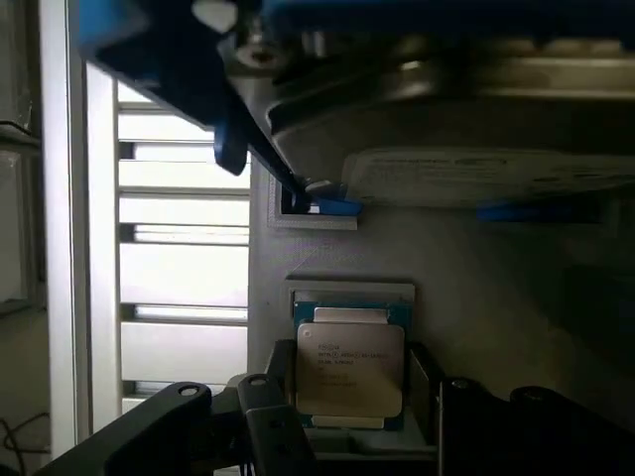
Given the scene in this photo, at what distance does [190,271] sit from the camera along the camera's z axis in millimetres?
191

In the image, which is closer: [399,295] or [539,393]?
[539,393]

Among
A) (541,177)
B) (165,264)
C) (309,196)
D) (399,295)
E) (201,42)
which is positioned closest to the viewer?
(201,42)

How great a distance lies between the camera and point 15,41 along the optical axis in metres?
0.908

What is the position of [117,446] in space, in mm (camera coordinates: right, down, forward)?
(-38, 39, 75)

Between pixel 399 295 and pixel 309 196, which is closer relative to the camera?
pixel 309 196

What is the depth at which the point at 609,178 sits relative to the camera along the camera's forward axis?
7.7 cm

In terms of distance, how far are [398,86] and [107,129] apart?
0.191 m

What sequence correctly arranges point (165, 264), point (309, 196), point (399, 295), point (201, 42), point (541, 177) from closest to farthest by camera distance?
point (201, 42) < point (541, 177) < point (309, 196) < point (399, 295) < point (165, 264)

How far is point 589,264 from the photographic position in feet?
0.574

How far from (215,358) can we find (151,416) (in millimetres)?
110

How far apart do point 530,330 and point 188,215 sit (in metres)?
0.170

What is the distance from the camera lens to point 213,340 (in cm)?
19.3

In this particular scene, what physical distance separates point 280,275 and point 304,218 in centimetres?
4.8

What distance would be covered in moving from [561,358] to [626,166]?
0.145 meters

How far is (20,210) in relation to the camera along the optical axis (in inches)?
36.69

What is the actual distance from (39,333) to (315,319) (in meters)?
1.204

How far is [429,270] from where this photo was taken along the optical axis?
0.179 m

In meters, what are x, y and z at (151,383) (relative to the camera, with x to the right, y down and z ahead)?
(-0.085, 0.072, 0.199)

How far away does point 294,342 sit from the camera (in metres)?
0.144

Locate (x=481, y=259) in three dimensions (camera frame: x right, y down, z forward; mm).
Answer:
(75, 8, 178)

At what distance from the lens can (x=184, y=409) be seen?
91mm

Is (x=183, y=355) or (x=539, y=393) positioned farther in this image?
(x=183, y=355)
